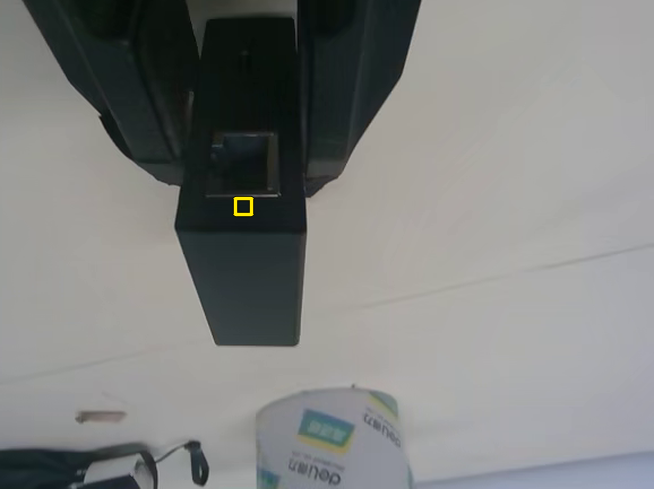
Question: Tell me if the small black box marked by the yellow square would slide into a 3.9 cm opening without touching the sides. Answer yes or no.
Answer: Yes

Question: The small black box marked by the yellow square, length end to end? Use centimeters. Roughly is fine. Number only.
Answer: 7

